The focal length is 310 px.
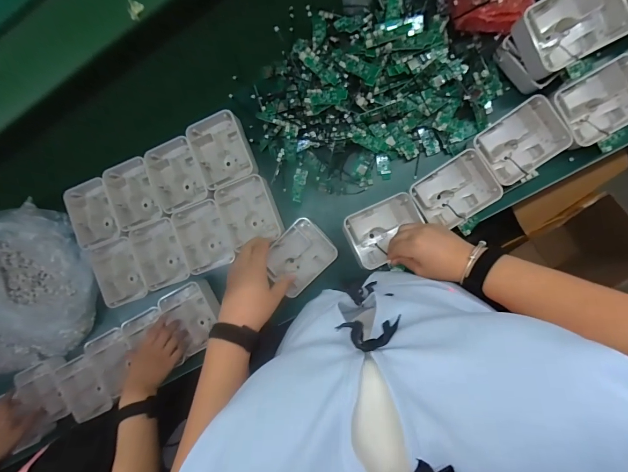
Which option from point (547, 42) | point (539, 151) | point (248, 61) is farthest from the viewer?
point (248, 61)

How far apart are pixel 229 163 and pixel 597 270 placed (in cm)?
118.9

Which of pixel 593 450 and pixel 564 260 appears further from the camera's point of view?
pixel 564 260

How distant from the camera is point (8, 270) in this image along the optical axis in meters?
0.64

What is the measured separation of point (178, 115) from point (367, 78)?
21.36 inches

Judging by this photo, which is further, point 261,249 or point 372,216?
point 372,216

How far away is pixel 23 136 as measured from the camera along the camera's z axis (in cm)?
66.2

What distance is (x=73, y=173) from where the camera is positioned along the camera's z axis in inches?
28.63

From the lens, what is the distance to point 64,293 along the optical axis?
637 mm

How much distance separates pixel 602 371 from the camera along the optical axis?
0.18m

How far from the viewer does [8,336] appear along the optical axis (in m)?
0.64

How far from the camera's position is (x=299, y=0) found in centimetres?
58.3

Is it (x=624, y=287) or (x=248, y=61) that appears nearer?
(x=248, y=61)

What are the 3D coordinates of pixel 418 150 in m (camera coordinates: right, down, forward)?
(0.186, -0.151, 0.557)

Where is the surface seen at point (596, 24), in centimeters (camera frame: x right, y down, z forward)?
(42.1, -31.4, 46.9)

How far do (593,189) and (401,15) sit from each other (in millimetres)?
800

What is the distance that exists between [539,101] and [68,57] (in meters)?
1.06

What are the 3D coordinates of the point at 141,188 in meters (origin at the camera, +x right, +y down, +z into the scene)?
(-0.343, -0.094, 0.627)

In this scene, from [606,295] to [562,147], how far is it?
11.31 inches

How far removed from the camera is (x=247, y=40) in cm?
59.5

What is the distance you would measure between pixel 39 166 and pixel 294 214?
57.3 centimetres

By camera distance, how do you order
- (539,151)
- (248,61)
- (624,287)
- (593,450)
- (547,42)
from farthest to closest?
(624,287) → (248,61) → (539,151) → (547,42) → (593,450)

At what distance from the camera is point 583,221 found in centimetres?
99.4
